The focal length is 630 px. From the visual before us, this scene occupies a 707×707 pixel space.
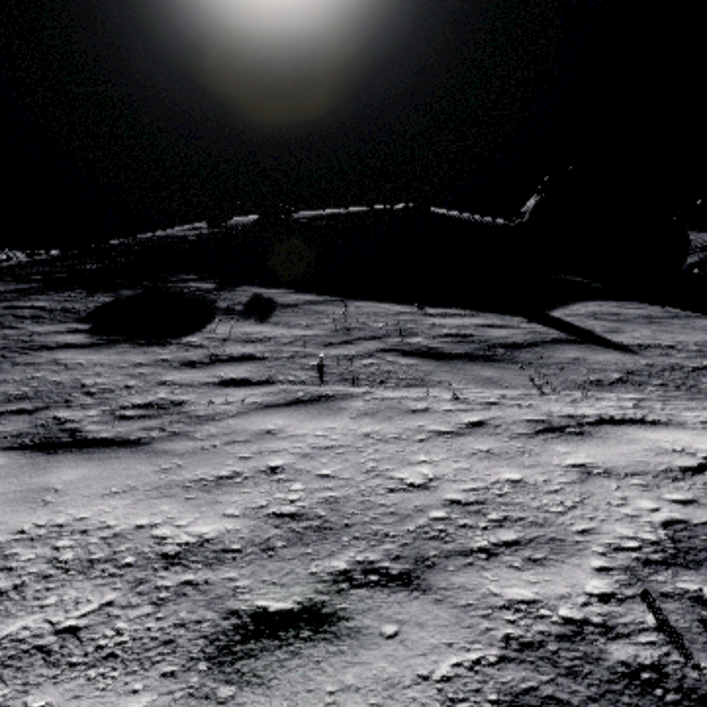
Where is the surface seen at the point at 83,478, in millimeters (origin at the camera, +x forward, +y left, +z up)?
(3396, 1522, -705)

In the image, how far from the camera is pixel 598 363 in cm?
679

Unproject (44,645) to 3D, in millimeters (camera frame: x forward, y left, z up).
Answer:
(1844, 947, -891)

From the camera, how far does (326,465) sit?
335cm

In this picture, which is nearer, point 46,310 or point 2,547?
point 2,547

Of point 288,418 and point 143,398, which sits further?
point 143,398

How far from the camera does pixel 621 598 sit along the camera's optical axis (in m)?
1.99

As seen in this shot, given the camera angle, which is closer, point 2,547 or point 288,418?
point 2,547

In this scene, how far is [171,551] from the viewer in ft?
7.95

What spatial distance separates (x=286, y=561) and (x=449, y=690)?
85 centimetres

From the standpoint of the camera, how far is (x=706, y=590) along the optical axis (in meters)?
2.03

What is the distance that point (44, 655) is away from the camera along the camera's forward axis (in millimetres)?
1797

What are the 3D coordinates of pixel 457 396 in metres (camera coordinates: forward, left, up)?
(5.13, -0.81, -0.35)

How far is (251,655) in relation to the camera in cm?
176

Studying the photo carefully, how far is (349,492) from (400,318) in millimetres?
6419

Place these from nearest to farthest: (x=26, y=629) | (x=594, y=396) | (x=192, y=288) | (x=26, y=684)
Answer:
(x=26, y=684) → (x=26, y=629) → (x=594, y=396) → (x=192, y=288)

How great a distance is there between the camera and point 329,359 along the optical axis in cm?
680

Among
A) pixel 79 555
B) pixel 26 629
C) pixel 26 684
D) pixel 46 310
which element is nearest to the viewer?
pixel 26 684

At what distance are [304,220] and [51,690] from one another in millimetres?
19116

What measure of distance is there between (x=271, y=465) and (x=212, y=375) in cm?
295

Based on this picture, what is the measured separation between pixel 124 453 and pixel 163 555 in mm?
1627

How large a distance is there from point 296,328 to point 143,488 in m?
5.67

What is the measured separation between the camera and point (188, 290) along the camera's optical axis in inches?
475
